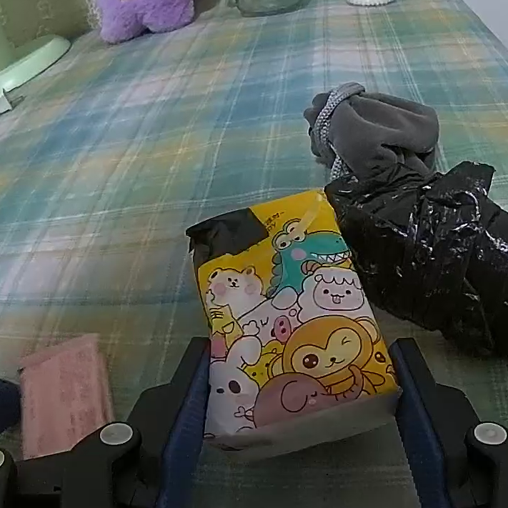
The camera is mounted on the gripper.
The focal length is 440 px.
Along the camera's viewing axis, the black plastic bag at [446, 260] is 5.2 in out.
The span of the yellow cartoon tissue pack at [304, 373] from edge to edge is 1.7 in.
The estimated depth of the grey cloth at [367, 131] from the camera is 7.1 in.
